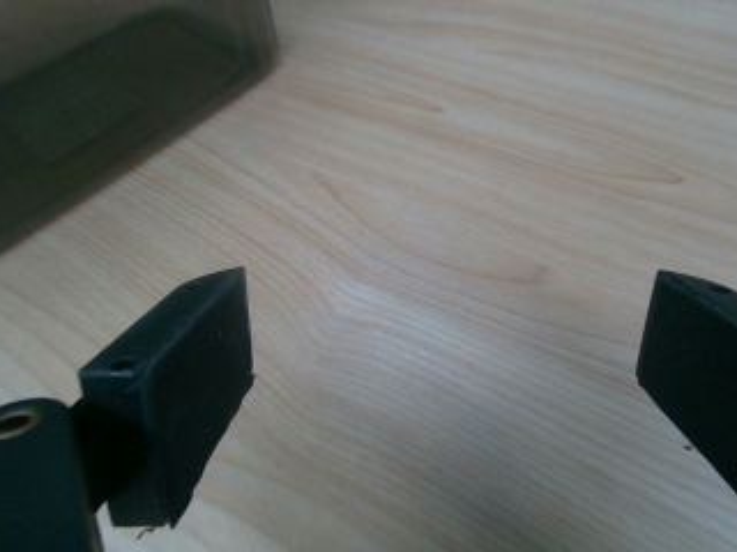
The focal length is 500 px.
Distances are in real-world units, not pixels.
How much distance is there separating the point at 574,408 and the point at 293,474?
0.08 meters

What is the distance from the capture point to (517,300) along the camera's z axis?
0.16m

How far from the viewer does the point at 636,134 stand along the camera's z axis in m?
0.19

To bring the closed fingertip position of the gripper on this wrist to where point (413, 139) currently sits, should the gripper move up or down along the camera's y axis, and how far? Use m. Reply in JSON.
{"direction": "up", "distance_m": 0.063}

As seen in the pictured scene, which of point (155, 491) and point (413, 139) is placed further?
point (413, 139)

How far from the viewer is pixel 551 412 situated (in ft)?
0.44

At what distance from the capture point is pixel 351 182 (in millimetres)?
197

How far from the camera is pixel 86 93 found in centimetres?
21.0

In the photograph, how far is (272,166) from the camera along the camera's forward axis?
0.21 meters

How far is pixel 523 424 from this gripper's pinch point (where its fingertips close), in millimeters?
49

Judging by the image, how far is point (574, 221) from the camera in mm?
170

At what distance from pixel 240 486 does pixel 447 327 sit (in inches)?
2.91

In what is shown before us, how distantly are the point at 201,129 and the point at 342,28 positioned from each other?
9.6 centimetres

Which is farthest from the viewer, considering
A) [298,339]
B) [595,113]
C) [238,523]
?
[595,113]

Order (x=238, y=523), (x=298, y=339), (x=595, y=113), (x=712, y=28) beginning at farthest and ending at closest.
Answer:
(x=712, y=28) → (x=595, y=113) → (x=298, y=339) → (x=238, y=523)

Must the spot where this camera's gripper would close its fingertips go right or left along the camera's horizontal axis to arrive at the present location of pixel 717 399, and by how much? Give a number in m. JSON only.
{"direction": "right", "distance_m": 0.040}

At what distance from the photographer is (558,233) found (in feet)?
0.55

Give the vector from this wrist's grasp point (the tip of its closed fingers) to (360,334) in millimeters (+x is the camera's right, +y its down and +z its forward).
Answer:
(-17, 12, 46)

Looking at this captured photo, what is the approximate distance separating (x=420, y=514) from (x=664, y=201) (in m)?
0.13

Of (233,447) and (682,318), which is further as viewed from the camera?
(233,447)

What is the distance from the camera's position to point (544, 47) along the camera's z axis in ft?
0.76

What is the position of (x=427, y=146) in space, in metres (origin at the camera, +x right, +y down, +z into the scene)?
(0.024, -0.053, 0.203)

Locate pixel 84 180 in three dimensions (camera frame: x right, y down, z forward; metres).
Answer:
(-0.123, -0.041, 0.222)

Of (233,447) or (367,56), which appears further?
(367,56)

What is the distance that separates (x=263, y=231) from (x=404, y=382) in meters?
0.08

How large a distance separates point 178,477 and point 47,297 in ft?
0.48

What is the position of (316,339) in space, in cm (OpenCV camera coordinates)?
(-1.6, 2.0, 15.9)
